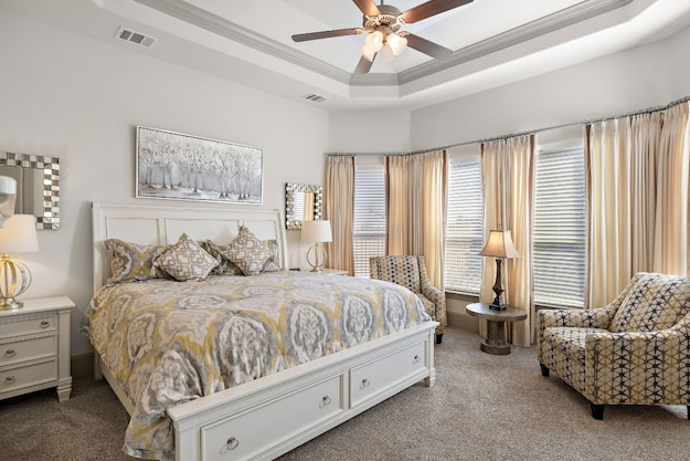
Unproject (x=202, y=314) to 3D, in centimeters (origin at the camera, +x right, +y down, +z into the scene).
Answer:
(-80, 47, 214)

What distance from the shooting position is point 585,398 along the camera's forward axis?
296cm

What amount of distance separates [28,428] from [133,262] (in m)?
1.35

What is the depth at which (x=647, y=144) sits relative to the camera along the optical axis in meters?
3.52

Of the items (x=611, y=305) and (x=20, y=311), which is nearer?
(x=20, y=311)

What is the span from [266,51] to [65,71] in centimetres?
188

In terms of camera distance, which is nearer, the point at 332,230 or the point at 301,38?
the point at 301,38

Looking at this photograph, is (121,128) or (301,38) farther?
(121,128)

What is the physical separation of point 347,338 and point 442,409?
938mm

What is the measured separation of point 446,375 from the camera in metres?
3.48

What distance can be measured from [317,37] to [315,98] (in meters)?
2.17

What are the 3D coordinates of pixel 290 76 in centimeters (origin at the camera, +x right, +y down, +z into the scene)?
(-63, -179, 445)

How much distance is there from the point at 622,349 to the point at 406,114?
408 cm

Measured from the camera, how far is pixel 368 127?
566cm

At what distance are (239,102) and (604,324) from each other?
4502mm

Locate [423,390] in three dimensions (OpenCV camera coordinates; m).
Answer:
(0.65, 1.32, 3.14)

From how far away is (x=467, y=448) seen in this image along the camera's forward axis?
7.66 ft

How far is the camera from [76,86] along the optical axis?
11.5 ft

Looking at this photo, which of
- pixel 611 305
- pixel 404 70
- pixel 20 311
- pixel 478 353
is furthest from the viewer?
pixel 404 70

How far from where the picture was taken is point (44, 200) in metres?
3.27

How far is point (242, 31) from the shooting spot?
3.86 metres

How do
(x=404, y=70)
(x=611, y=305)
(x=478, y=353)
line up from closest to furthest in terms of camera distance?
(x=611, y=305) → (x=478, y=353) → (x=404, y=70)

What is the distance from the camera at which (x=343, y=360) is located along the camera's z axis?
8.09 ft
